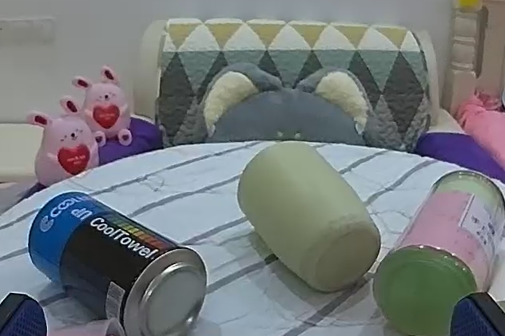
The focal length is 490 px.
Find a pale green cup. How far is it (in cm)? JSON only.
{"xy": [308, 226], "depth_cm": 31.2}
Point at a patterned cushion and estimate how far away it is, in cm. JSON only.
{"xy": [296, 86], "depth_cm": 107.7}
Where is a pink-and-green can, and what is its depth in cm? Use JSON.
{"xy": [440, 262], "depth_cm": 25.0}
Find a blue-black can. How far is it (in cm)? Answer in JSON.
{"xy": [121, 262], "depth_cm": 25.4}
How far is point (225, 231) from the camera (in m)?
0.398
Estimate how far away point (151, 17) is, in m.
1.302
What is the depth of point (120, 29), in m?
1.321
